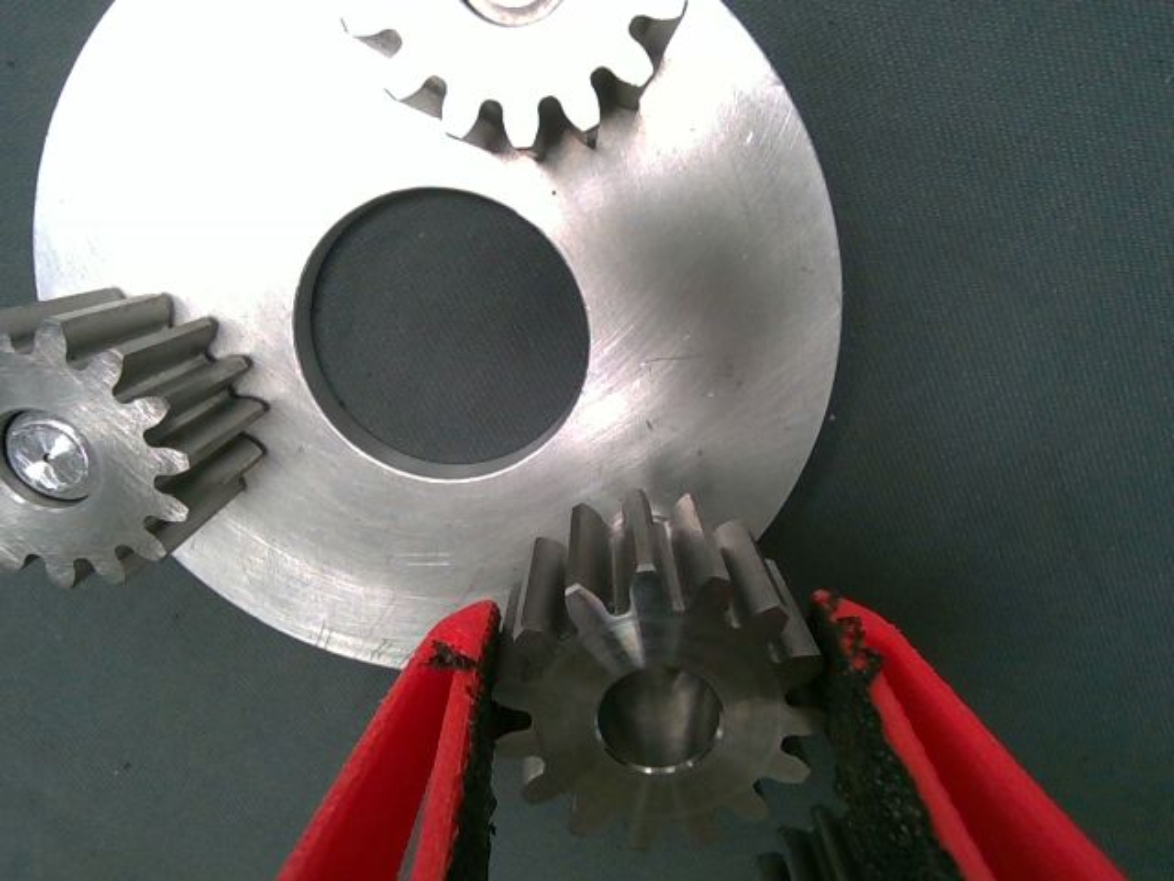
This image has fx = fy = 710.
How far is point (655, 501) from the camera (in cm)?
12.8
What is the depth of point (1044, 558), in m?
0.143
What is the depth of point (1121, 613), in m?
0.148
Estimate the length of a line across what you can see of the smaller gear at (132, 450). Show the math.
True size ≈ 4.0 cm
Edges: (132, 298), (132, 569)
Size in pixels = 569 − 298 = 271 px
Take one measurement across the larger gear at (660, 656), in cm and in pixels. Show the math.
True size ≈ 4.3 cm
Edges: (646, 845), (671, 514)
Size in pixels = √((671 − 646)² + (845 − 514)²) = 332 px
